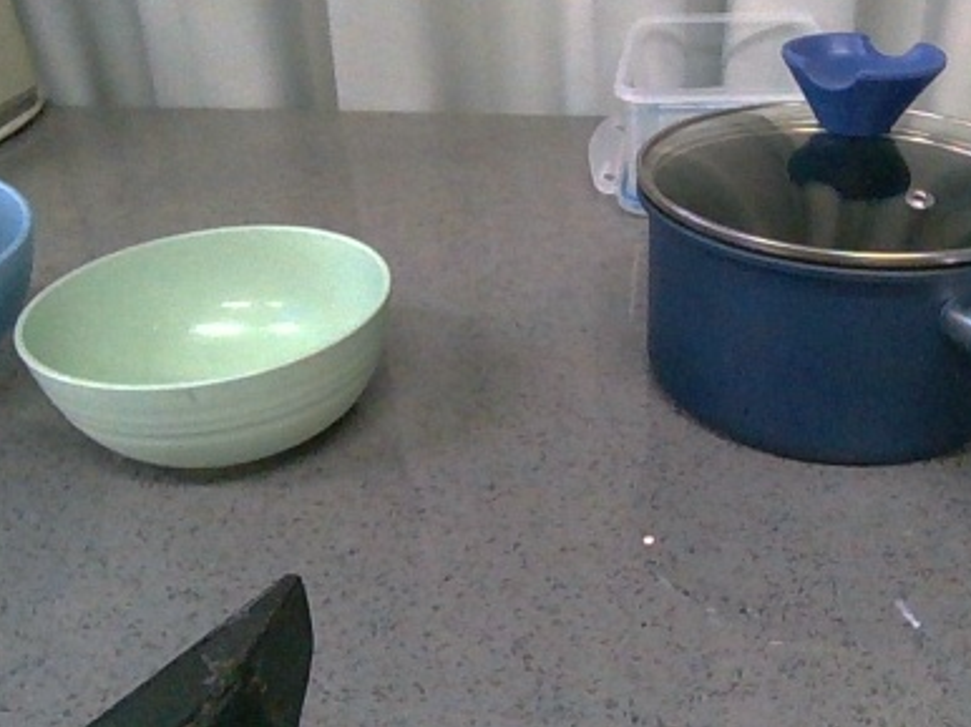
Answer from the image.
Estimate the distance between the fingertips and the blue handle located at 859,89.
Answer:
30.5 cm
